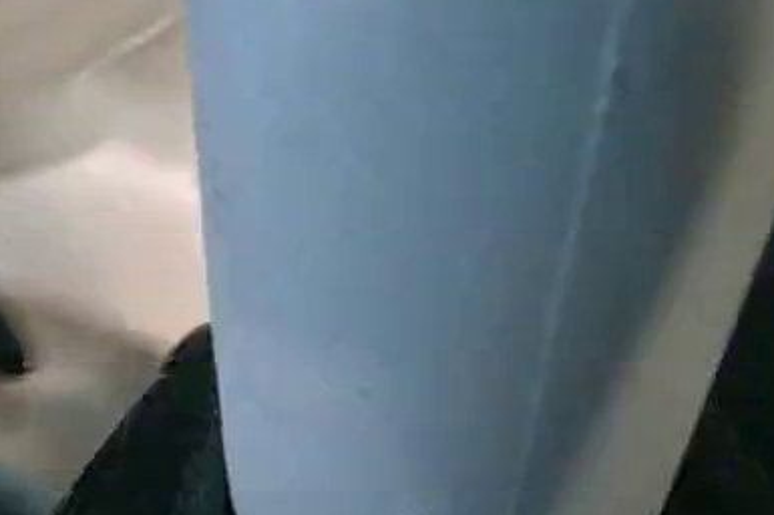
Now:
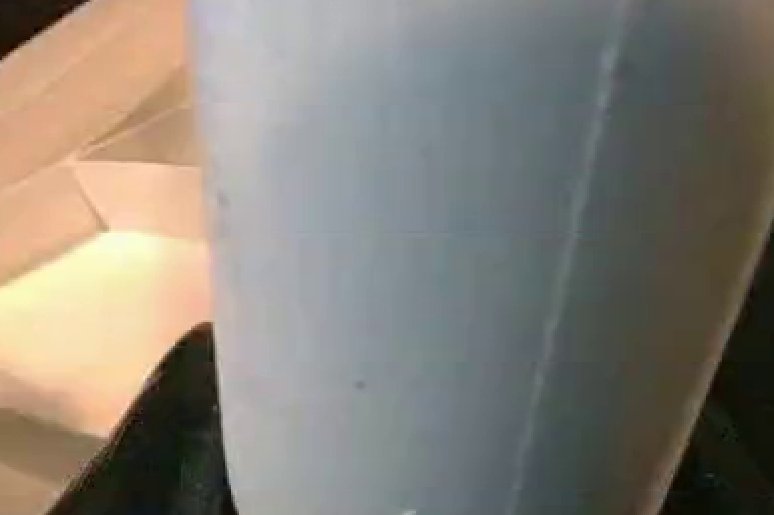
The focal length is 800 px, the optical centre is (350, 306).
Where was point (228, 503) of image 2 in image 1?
on the gripper
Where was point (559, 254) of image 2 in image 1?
moved
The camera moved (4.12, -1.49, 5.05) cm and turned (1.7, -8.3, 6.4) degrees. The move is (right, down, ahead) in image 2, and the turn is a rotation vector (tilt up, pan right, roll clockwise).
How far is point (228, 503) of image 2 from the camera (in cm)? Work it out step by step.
Same point in image 1: it moves with the camera, so can't triangulate
Depth by eye ≈ 7.1 cm
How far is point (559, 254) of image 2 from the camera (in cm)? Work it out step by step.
Same point in image 1: it moved, so can't triangulate
Depth by eye ≈ 4.9 cm
